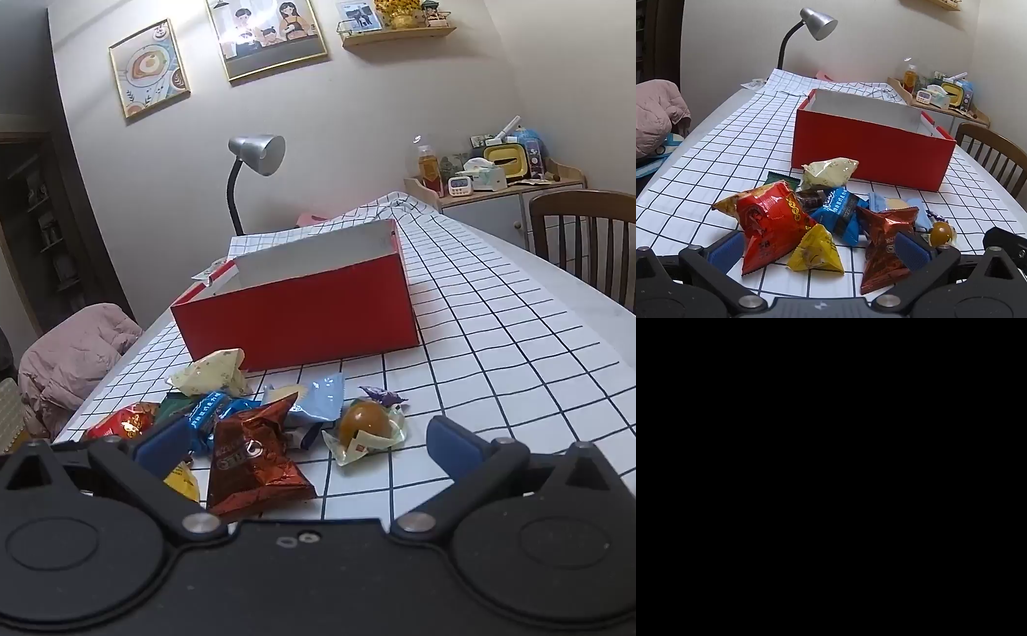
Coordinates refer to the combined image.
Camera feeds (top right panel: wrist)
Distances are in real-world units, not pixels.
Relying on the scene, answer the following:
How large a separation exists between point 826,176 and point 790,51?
1138 millimetres

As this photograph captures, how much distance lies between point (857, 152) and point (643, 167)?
3.153 ft

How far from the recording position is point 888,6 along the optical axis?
1159mm

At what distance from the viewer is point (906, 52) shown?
129.6cm

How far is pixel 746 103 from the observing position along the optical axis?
0.748 metres

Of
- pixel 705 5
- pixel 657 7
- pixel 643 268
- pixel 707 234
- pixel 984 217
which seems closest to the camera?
pixel 643 268

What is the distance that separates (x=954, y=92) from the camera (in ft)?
4.177

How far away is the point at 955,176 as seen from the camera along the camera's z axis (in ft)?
1.647

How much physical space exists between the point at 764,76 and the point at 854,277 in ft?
4.138

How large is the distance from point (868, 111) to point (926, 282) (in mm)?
534

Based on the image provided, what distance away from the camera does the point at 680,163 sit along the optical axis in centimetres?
36.4

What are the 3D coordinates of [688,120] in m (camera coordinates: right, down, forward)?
(-0.758, -0.219, 1.071)

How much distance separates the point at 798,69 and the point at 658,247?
1.244m

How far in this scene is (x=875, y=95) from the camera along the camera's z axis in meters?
1.114

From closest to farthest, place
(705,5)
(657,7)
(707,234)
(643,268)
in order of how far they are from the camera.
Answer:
(643,268) < (707,234) < (705,5) < (657,7)

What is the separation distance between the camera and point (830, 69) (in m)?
1.304

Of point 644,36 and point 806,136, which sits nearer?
point 806,136

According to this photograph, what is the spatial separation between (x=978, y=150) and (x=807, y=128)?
104.7 cm

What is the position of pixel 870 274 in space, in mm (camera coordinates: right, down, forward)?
(42, 119, 220)

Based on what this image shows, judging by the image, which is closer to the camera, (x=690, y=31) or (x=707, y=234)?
(x=707, y=234)

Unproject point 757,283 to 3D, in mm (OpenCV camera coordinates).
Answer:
(-74, 124, 202)

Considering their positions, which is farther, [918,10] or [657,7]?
[657,7]

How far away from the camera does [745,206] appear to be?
222 millimetres
